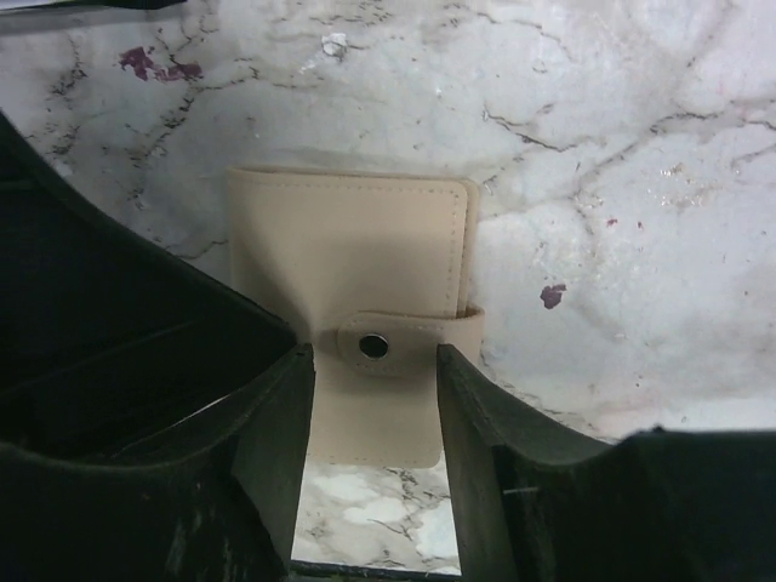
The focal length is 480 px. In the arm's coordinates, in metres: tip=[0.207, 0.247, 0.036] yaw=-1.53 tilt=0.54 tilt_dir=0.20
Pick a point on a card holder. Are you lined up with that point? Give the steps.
Card holder: at (351, 262)
Spot straight below the gripper: (376, 344)
Offset right in the image: about -0.007 m
Offset up in the image: about 0.027 m
Image right, in the arm's axes = (cos(yaw), sin(yaw)) = (cos(-1.53), sin(-1.53)) = (0.041, -0.999)
Image up, in the arm's axes = (-sin(yaw), cos(yaw)) = (0.999, 0.041)
Move = offset right * image right + offset up * image up = -0.007 * (0.041, -0.999) + 0.027 * (0.999, 0.041) = (0.027, 0.008) m
Target = tip + move = (0.207, 0.247) + (0.027, 0.008) = (0.234, 0.255) m
Distance to move = sqrt(0.027^2 + 0.008^2) = 0.028 m
Lined up (within 0.02 m)? 0.028 >= 0.02, so no
